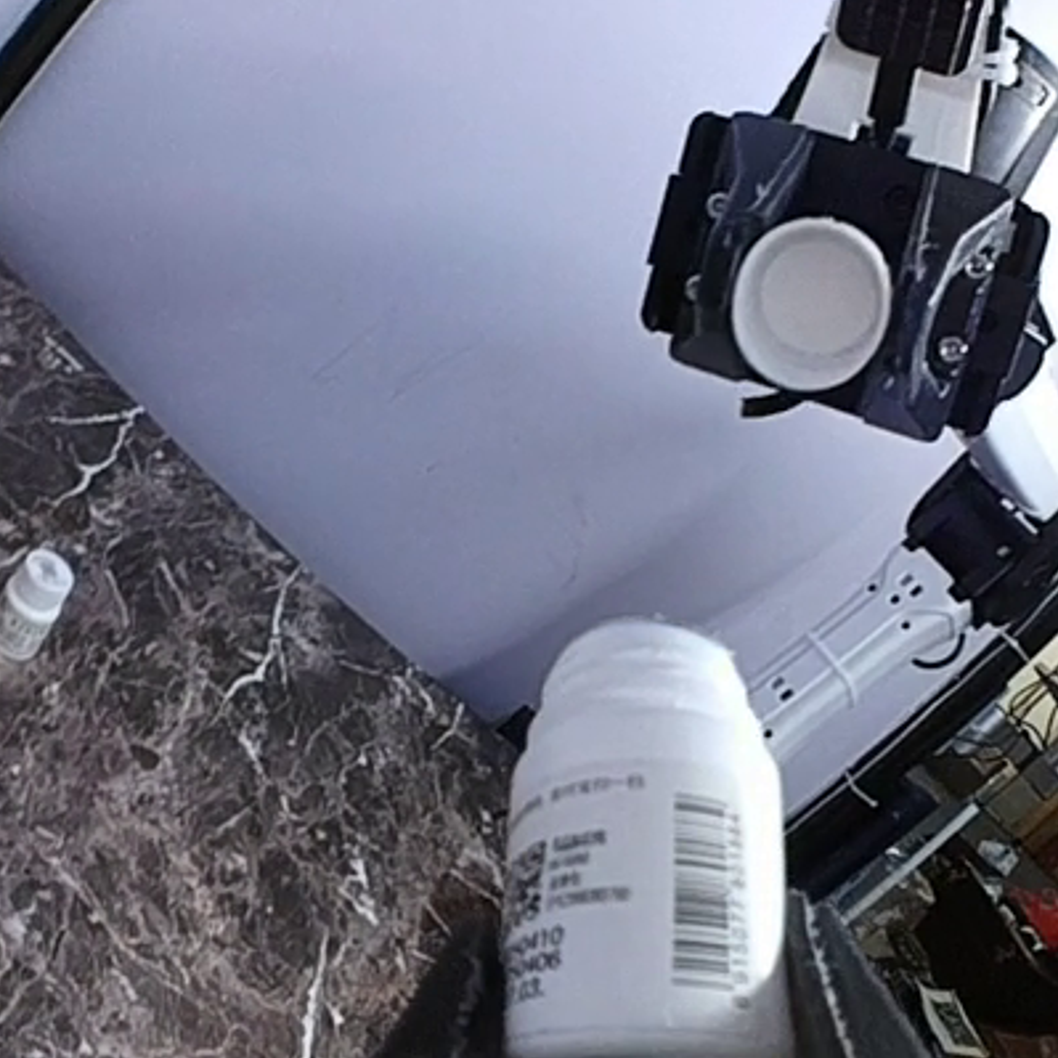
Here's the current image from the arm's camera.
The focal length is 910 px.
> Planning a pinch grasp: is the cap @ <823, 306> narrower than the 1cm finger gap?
no
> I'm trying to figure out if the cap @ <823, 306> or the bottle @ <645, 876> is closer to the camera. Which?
bottle
